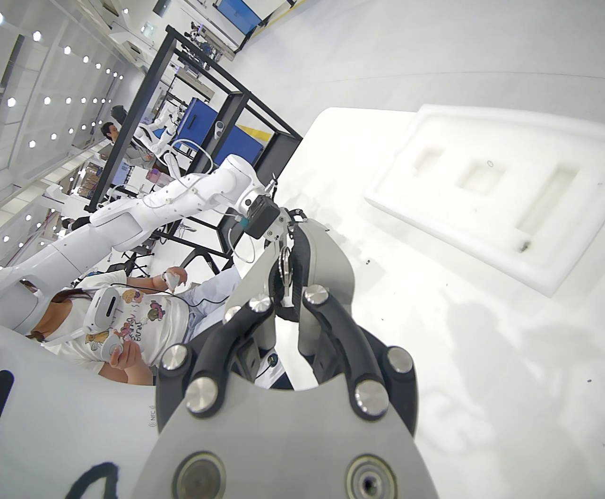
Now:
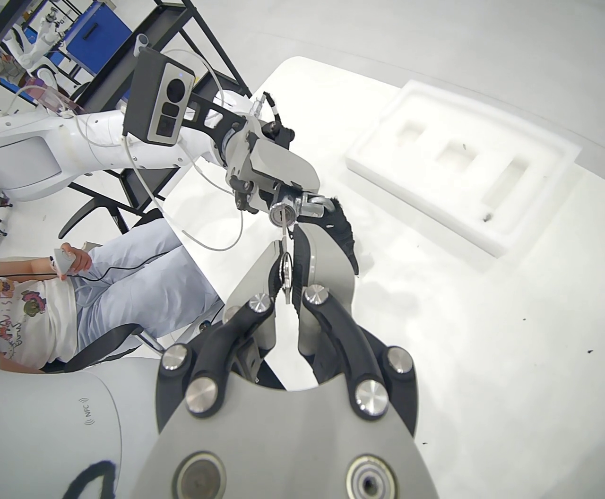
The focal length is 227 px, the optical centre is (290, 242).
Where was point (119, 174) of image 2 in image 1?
[215, 226]
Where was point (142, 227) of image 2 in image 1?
[228, 270]
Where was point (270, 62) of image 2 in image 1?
[330, 106]
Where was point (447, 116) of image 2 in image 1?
[467, 134]
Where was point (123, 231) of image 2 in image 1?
[215, 273]
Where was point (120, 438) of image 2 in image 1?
hidden
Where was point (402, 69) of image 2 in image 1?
[463, 74]
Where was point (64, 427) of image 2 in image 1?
[136, 426]
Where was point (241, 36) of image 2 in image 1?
[306, 91]
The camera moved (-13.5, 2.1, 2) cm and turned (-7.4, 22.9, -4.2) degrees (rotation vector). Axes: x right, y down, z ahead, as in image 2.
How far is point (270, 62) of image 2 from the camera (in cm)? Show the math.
Match in image 1: (330, 106)
Lens distortion: too large to triangulate
Depth ≈ 168.2 cm
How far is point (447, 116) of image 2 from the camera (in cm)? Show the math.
Match in image 1: (467, 134)
Lens distortion: too large to triangulate
Depth ≈ 38.0 cm
